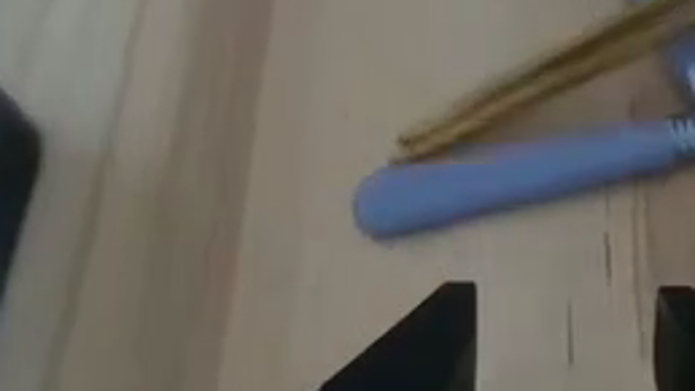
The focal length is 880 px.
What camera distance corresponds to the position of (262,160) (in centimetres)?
26.0

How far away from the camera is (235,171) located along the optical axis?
26.2 centimetres

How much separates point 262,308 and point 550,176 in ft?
0.272

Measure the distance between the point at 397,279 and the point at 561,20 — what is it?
0.293 feet

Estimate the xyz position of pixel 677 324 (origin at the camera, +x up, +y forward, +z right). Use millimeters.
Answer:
(-14, 91, 36)

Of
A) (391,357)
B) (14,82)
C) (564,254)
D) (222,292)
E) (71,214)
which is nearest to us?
(391,357)

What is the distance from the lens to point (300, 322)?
9.06 inches

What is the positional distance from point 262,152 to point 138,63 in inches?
2.50

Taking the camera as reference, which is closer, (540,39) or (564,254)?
(564,254)

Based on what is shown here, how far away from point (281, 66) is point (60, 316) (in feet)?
0.312

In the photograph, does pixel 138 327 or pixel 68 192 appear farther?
pixel 68 192

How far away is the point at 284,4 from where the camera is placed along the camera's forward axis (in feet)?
0.947

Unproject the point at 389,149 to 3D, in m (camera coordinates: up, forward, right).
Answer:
(0.013, 0.246, 0.012)

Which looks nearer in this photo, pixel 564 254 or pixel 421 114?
pixel 564 254

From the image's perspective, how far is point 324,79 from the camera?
10.52 inches

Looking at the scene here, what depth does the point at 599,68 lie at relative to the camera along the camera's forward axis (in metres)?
0.233

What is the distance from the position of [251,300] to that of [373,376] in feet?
0.531

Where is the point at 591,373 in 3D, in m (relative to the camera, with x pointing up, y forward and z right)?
(-0.041, 0.196, 0.056)

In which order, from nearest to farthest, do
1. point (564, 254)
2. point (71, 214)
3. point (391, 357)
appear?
point (391, 357)
point (564, 254)
point (71, 214)

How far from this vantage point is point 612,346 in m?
0.197

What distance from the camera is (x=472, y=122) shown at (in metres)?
0.239

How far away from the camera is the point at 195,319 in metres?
0.242

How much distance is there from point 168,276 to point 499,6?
0.401 feet
